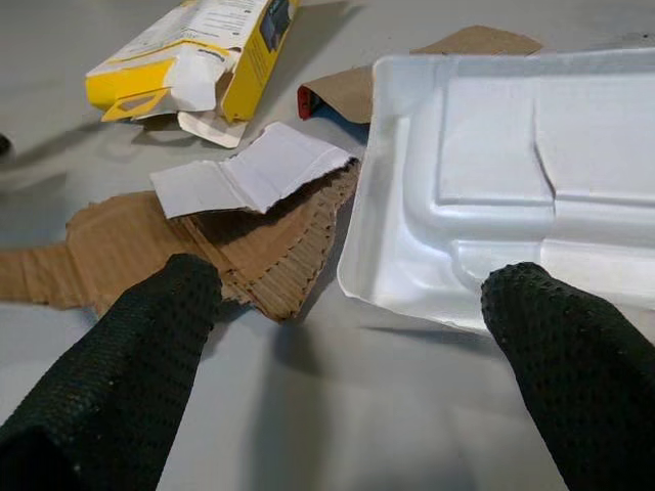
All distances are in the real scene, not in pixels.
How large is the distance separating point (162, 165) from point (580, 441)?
20.8 centimetres

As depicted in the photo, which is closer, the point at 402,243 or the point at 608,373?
the point at 608,373

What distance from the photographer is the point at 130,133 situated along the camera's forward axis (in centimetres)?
24.7

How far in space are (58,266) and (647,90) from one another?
0.662 feet

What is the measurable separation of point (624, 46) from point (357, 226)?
0.700ft

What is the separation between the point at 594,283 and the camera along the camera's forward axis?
11.0 cm

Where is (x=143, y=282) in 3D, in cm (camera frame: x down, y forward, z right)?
(0.8, 8.0, -3.6)

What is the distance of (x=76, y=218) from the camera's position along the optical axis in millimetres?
170

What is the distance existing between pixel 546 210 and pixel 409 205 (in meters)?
0.038

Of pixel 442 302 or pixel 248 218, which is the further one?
pixel 248 218

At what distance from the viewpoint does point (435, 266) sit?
12.6cm

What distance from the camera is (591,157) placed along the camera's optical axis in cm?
11.9

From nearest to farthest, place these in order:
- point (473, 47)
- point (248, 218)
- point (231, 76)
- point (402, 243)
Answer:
point (402, 243) < point (248, 218) < point (231, 76) < point (473, 47)

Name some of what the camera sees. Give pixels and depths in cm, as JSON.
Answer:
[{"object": "tray", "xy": [512, 173], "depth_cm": 12.0}, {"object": "cardboard", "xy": [236, 256], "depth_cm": 15.0}]

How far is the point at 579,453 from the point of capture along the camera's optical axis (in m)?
0.068

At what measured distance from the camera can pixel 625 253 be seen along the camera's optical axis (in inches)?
4.34

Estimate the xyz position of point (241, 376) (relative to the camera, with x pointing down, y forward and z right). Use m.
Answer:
(0.040, 0.123, -0.025)

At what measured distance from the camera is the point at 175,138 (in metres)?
0.234
